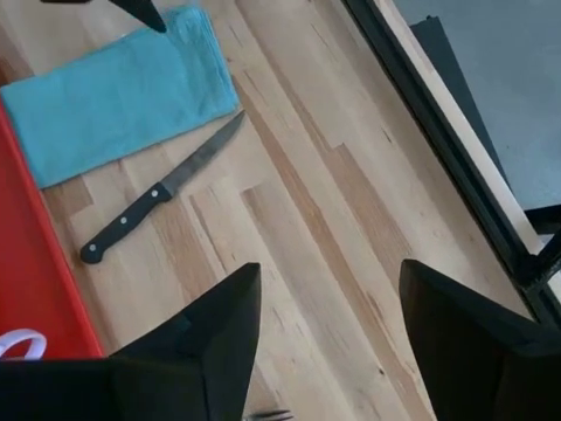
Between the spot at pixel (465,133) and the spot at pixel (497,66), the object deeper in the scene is the spot at pixel (497,66).
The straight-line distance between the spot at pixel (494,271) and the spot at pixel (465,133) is 13.1 cm.
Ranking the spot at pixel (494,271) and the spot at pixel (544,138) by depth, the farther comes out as the spot at pixel (544,138).
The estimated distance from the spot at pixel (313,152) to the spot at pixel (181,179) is 13.2 cm.
